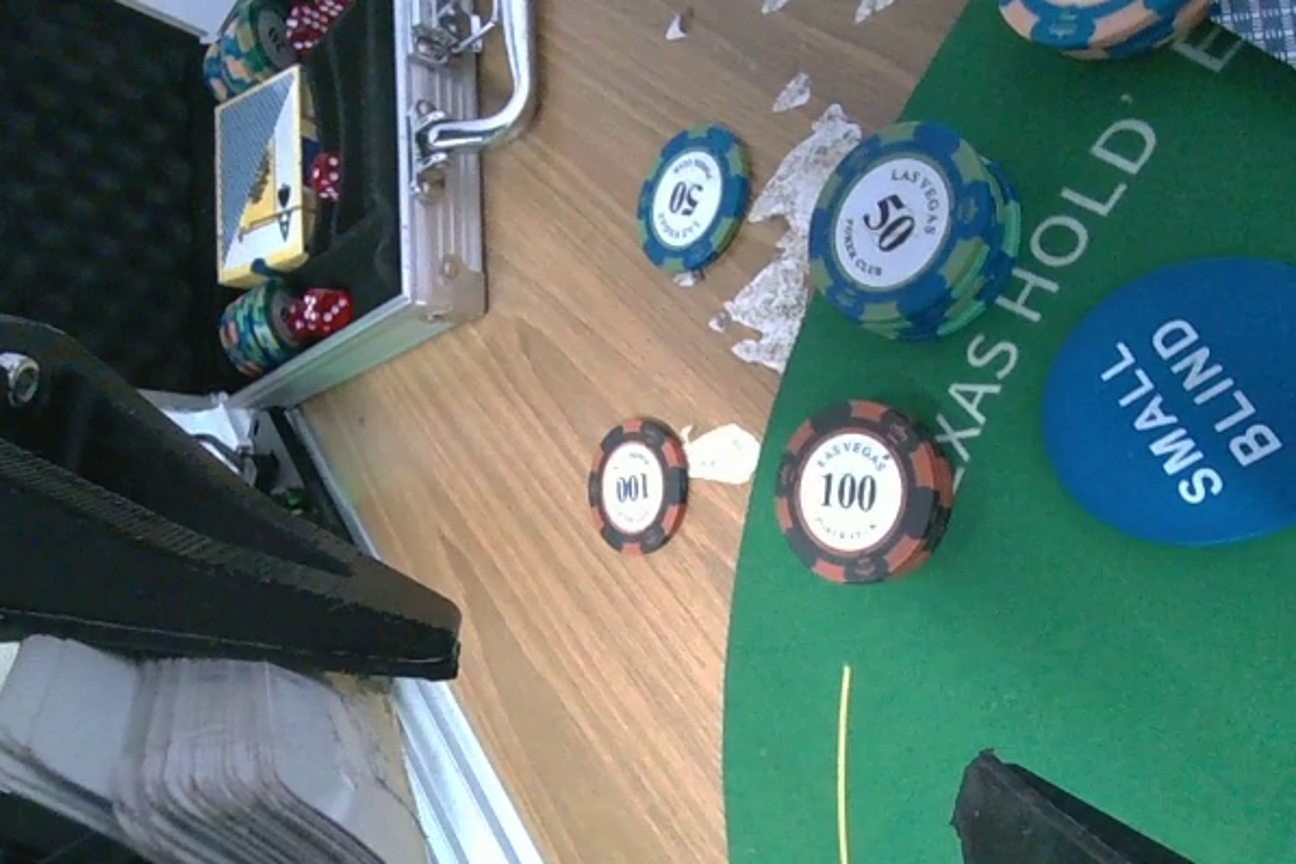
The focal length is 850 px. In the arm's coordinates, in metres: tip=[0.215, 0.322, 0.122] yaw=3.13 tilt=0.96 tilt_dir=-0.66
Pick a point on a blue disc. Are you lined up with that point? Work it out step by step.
Blue disc: pixel (695, 194)
Spot straight below the gripper: (609, 816)
Error right in the image ~ -0.081 m (as if seen from straight overhead; perspective puts the point's pixel right of the landing spot)
Error up in the image ~ 0.130 m
Image right, in the arm's axes = (cos(yaw), sin(yaw)) = (cos(3.13), sin(3.13)) = (-1.000, 0.012)
Image up, in the arm's axes = (-sin(yaw), cos(yaw)) = (-0.012, -1.000)
Move = error right * image right + error up * image up = -0.081 * (-1.000, 0.012) + 0.130 * (-0.012, -1.000) = (0.079, -0.131) m
New position = tip + move = (0.215, 0.322) + (0.079, -0.131) = (0.294, 0.191) m
Length of the move = sqrt(0.079**2 + (-0.131)**2) = 0.153 m
Lined up (within 0.02 m)? 0.153 >= 0.02, so no
